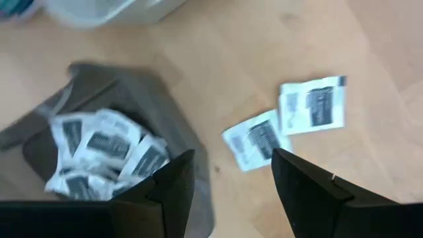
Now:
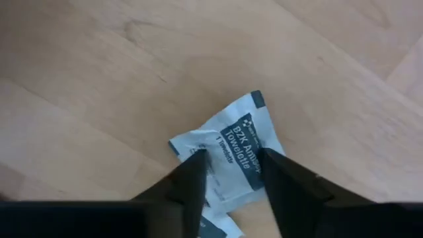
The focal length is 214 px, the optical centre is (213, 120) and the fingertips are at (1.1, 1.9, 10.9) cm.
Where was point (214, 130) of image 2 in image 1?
[307, 88]
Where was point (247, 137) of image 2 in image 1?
[323, 98]
